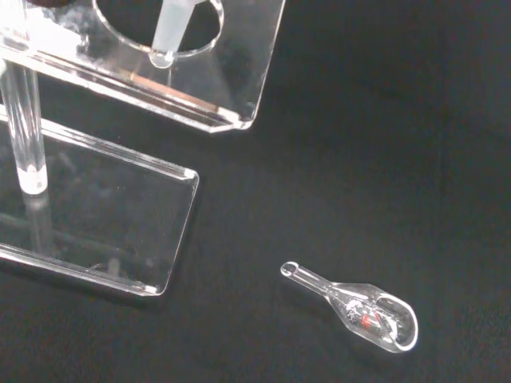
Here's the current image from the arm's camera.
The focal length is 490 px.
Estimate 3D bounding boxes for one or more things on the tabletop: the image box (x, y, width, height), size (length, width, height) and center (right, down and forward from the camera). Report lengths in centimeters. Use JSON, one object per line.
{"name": "clear glass weighing funnel", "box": [281, 262, 137, 91], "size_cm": [10.5, 3.0, 2.0], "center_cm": [6.8, 8.0, 34.7]}

